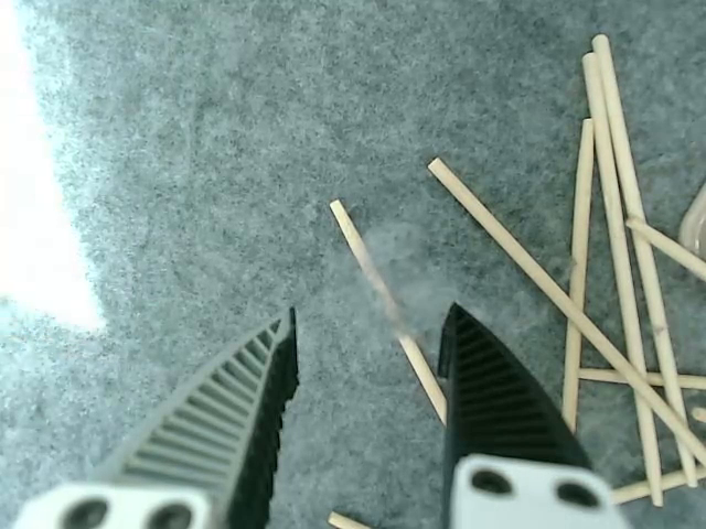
Operator: Which one's nearer, the point at column 54, row 51 or the point at column 691, row 356?
Robot: The point at column 54, row 51 is closer to the camera.
Operator: The point at column 384, row 328 is how far from the camera?
Robot: 19.5 cm from the camera.
Operator: Could you estimate how far the point at column 616, row 391 is from the camera?
Robot: Somewhere near 20.2 cm.
Operator: Please report the distance between the lens and the point at column 40, row 72.
Robot: It's roughly 17.5 cm from the lens.
Operator: What's the 3D distance the point at column 115, row 119 to the point at column 384, row 328?
Robot: Roughly 12.5 cm.
Operator: So how far away from us is the point at column 115, row 119 in this picture?
Robot: Around 17.8 cm.
Operator: What's the camera depth reading for the point at column 66, row 108?
Robot: Its depth is about 17.7 cm.
